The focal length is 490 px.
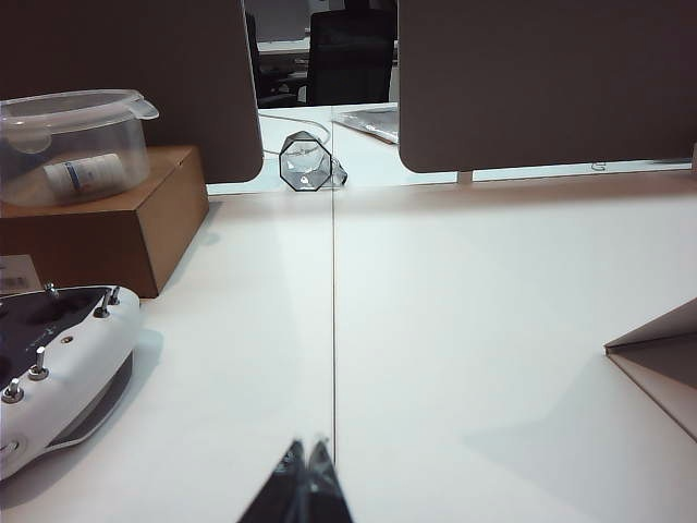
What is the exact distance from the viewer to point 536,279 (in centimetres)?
48.5

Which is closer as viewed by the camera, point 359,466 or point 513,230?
point 359,466

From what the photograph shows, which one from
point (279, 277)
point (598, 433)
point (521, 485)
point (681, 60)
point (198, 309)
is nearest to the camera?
point (521, 485)

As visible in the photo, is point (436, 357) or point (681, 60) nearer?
point (436, 357)

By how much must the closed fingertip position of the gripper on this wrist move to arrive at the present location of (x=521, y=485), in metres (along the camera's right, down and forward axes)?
(0.102, 0.088, 0.187)

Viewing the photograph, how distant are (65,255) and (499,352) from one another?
1.303ft

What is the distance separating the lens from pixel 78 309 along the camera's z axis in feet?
1.197

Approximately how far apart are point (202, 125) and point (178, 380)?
425mm

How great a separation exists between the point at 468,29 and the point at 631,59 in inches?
8.92

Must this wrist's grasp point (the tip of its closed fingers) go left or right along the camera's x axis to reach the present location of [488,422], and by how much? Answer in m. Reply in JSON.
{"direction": "right", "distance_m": 0.095}

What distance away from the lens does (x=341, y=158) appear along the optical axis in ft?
2.981

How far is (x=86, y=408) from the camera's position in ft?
1.072

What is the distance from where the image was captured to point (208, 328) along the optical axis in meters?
0.435

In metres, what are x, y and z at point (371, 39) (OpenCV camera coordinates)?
(0.063, -1.000, 2.225)

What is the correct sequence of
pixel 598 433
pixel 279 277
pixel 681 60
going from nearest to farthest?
pixel 598 433, pixel 279 277, pixel 681 60

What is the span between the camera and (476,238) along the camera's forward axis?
22.69 inches

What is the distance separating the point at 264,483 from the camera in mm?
291

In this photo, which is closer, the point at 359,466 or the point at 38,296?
the point at 359,466

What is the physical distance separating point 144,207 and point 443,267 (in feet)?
0.982

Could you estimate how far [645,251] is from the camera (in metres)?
0.530

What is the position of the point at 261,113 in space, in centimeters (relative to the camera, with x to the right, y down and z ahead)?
(-25.2, -39.2, 130.4)

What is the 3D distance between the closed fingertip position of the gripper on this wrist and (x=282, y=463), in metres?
0.224

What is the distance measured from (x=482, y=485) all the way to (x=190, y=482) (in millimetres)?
171

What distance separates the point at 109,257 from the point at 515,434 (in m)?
0.382

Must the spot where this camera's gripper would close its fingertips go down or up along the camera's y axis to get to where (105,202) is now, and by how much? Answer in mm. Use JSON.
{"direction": "up", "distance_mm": 95}

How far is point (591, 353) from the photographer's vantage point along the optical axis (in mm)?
383

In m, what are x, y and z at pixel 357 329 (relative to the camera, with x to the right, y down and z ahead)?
(0.000, 0.057, 0.423)
